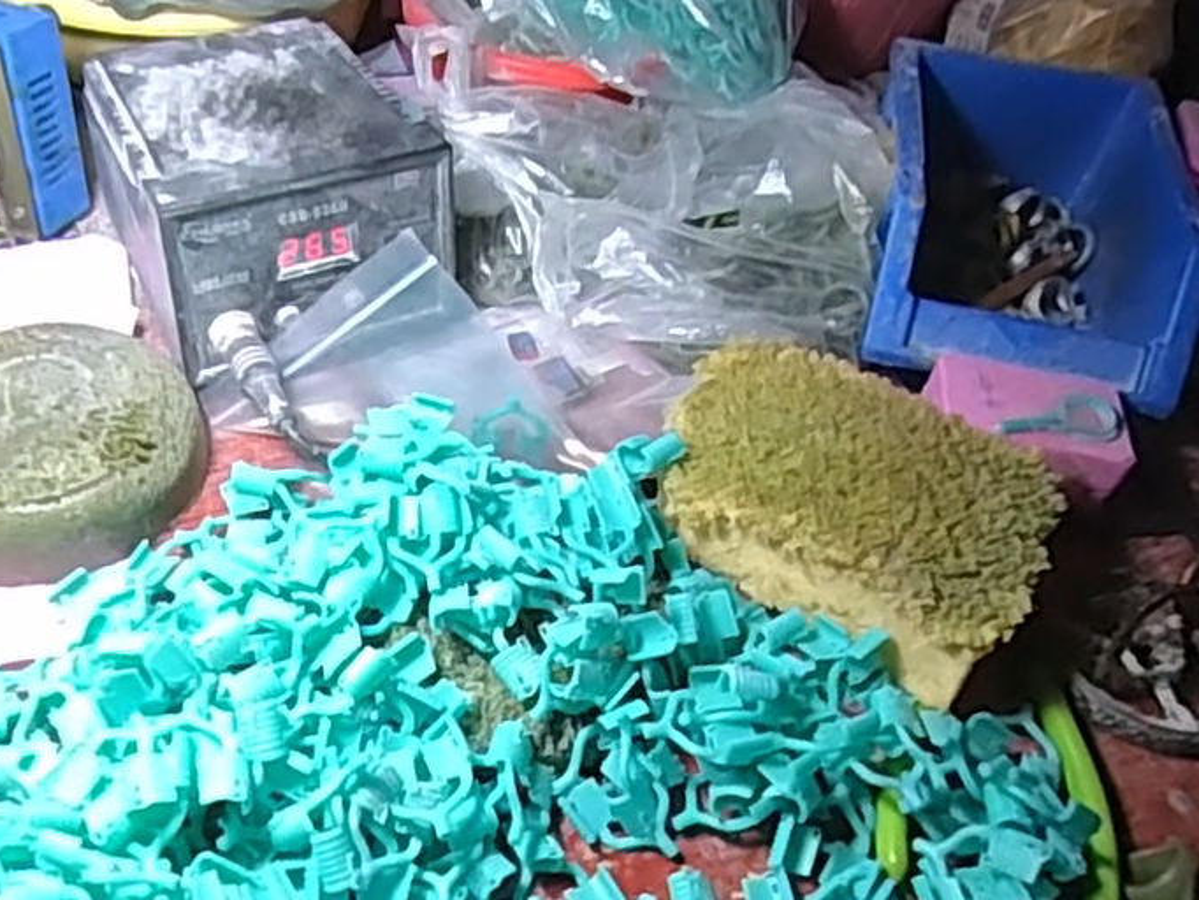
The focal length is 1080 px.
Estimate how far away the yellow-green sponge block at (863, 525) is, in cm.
38.3
